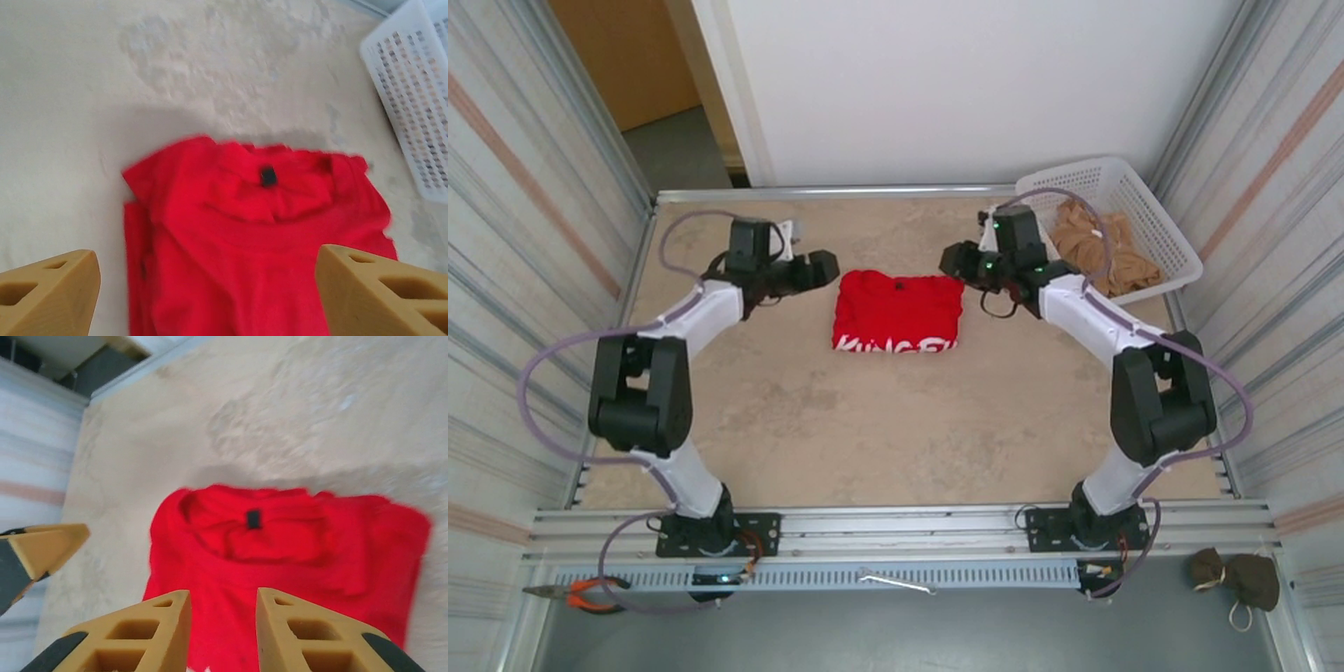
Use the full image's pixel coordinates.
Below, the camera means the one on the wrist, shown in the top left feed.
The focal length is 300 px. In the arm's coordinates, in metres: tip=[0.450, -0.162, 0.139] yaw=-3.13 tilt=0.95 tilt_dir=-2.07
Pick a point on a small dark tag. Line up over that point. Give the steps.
Small dark tag: pixel (267, 175)
Going straight down, the gripper lands at: (97, 255)
Offset right in the image ≈ 0.126 m
Offset up in the image ≈ 0.066 m
Image right, in the arm's axes = (cos(yaw), sin(yaw)) = (cos(-3.13), sin(-3.13)) = (-1.000, -0.012)
Image up, in the arm's axes = (-sin(yaw), cos(yaw)) = (0.012, -1.000)
Move = offset right × image right + offset up × image up = 0.126 × (-1.000, -0.012) + 0.066 × (0.012, -1.000) = (-0.125, -0.068) m
Target = tip + move = (0.450, -0.162) + (-0.125, -0.068) = (0.325, -0.230) m
Length of the move = √((-0.125)² + (-0.068)²) = 0.142 m
Lined up already (within 0.02 m)? 0.142 ≥ 0.02, so no
